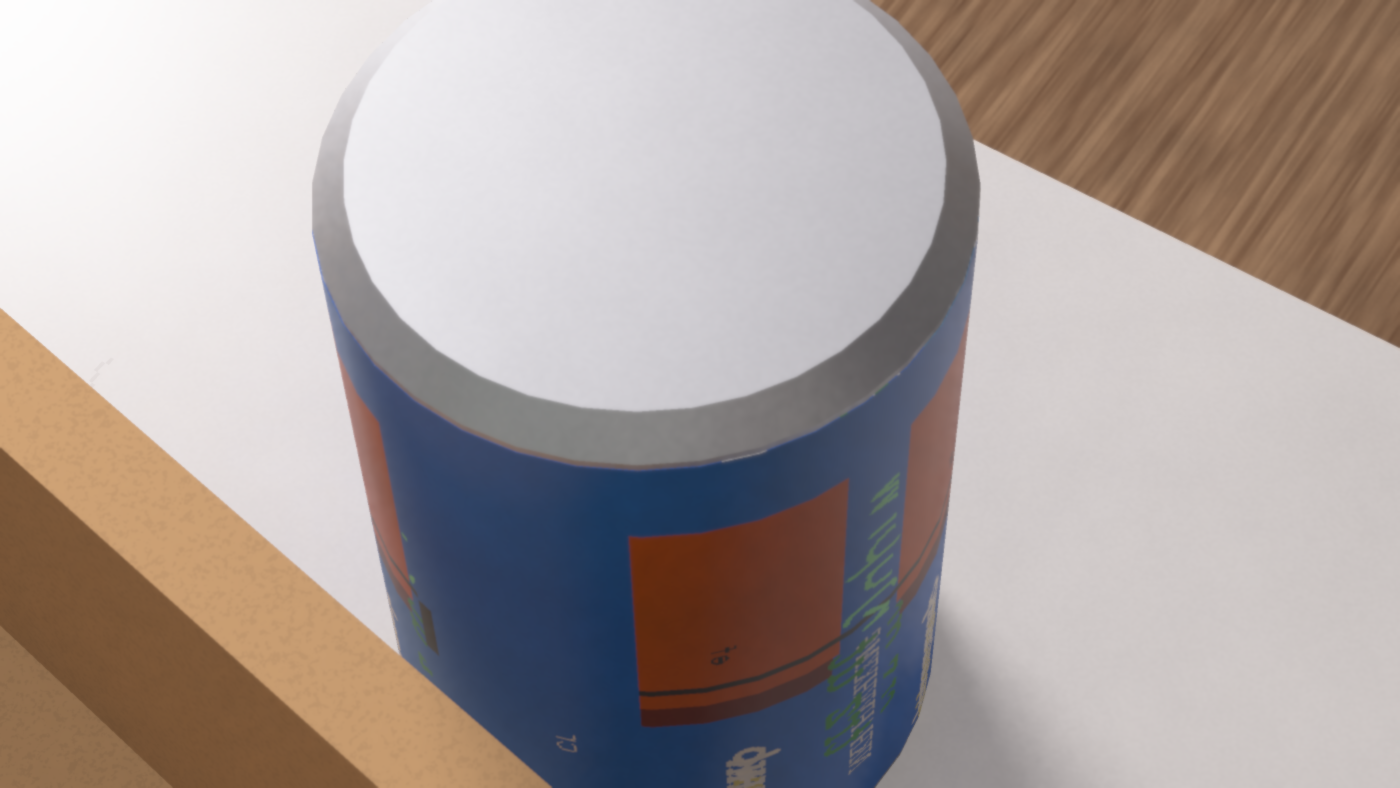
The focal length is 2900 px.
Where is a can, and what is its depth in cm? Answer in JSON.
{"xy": [657, 374], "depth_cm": 30.1}
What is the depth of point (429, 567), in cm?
33.8
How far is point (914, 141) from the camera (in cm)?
31.8
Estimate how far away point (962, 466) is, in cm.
42.5
